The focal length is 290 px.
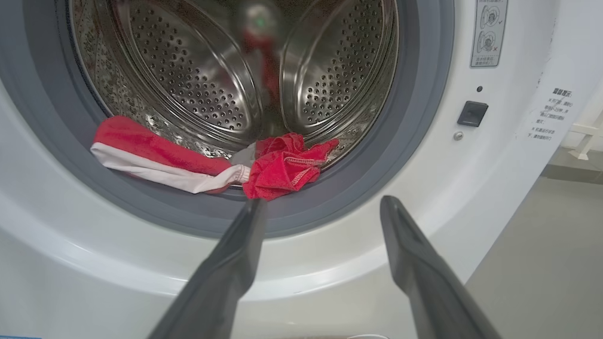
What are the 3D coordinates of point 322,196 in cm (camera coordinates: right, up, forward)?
(2.2, -2.7, 29.2)

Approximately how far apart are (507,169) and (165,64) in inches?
17.59

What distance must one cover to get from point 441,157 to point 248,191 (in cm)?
20.0

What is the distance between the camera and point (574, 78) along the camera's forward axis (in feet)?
0.684

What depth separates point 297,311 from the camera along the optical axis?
0.362m

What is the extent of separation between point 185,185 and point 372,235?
20.2 centimetres

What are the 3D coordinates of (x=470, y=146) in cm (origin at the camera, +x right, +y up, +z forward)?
(15.8, 2.1, 25.8)

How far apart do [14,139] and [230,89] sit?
11.70 inches

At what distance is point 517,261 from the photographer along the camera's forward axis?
28.26 inches

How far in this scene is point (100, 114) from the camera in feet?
0.893

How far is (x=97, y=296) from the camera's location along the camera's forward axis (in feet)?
1.019

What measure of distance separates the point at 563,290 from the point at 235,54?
905mm

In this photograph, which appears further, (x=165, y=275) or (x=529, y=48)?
(x=165, y=275)

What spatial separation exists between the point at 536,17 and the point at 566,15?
19mm

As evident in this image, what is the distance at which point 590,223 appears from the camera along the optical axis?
0.886m

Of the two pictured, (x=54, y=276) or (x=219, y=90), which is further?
(x=219, y=90)

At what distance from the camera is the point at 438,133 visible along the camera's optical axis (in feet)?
0.821

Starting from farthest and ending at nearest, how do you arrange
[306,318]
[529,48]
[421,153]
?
[306,318] → [421,153] → [529,48]

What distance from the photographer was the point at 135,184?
26.6 cm

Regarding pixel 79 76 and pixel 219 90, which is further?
pixel 219 90

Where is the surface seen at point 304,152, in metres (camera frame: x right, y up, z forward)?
(0.004, 0.018, 0.327)

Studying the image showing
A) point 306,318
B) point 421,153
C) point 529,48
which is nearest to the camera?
point 529,48

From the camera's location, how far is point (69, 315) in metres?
0.325
